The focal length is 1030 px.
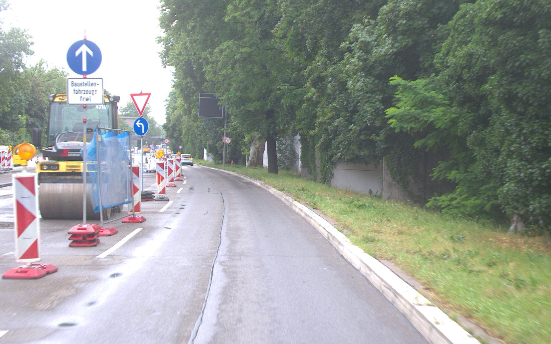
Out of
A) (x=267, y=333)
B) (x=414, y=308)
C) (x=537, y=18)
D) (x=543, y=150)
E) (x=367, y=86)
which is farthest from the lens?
(x=367, y=86)

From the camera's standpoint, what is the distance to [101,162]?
1941cm

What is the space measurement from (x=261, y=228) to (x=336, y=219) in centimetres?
186

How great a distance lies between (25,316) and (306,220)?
44.8 ft

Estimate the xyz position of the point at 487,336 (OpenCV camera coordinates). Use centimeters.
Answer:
(165, 127, 802)

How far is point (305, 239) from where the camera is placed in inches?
713

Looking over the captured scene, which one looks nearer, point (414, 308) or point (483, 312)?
point (483, 312)

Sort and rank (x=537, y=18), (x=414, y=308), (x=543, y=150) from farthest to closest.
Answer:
1. (x=543, y=150)
2. (x=537, y=18)
3. (x=414, y=308)

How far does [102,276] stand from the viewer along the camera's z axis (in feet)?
40.8

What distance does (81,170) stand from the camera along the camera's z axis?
76.5 ft

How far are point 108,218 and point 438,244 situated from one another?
6.85 meters

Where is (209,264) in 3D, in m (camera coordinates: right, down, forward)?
(-0.88, 1.23, 13.82)

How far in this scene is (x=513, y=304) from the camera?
916 cm

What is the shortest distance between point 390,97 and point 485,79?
7407 millimetres

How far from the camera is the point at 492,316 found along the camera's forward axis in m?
8.48

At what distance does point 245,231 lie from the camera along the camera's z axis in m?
19.7

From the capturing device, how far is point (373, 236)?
16.2m

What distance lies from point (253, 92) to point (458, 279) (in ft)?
191

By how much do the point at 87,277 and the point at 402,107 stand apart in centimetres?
1655

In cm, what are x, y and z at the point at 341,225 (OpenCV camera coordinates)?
(124, 101, 1936)

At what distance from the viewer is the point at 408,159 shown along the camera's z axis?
3464 cm

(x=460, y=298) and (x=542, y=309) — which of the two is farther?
(x=460, y=298)

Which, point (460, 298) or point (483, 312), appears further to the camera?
point (460, 298)
